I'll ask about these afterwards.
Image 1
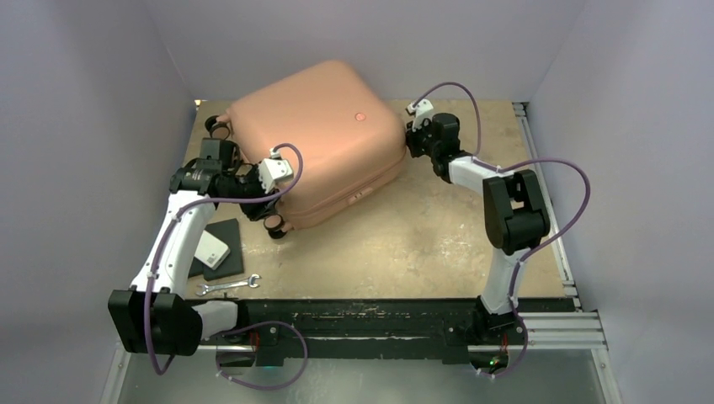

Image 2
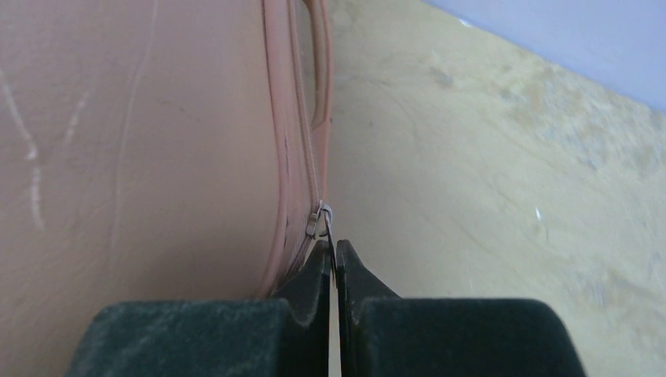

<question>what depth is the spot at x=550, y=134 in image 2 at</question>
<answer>0.280 m</answer>
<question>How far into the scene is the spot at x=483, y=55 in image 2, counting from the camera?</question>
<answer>0.302 m</answer>
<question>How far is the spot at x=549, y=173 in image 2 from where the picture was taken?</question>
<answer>0.270 m</answer>
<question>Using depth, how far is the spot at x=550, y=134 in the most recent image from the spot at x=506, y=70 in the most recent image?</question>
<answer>0.068 m</answer>
